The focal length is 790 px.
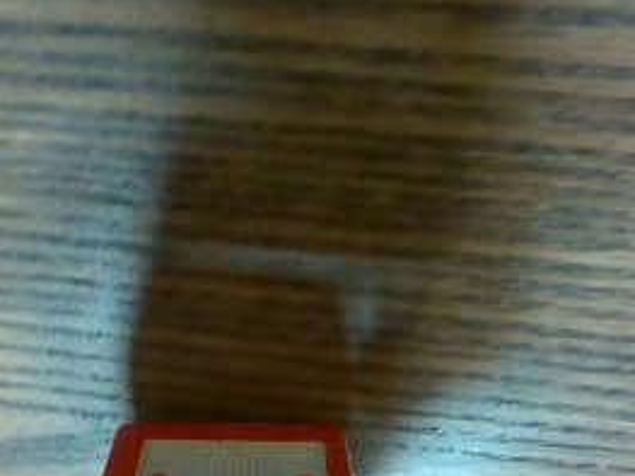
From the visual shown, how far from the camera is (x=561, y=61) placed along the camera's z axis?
0.08 metres

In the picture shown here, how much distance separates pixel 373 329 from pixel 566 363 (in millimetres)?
23

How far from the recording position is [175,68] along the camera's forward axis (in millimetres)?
82

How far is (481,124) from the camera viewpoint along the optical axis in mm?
84

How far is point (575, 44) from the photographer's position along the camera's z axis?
80mm

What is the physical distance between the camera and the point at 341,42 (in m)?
0.08

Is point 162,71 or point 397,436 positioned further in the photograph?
point 397,436

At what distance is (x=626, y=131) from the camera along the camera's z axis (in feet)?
0.28

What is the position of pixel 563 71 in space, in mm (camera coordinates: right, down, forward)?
(24, -16, 81)

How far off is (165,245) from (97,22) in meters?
0.03

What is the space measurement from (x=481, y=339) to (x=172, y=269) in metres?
0.04

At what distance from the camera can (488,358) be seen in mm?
97

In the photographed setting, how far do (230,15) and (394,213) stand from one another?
2.8cm

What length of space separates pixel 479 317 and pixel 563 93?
27 mm

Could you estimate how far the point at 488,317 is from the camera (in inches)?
3.71

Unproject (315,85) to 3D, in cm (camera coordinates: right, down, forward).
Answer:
(-0.1, -1.6, 8.3)

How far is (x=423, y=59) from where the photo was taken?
0.08 m

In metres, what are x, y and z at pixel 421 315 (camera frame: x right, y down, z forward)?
(0.012, 0.009, 0.095)

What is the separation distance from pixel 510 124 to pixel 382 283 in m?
0.02
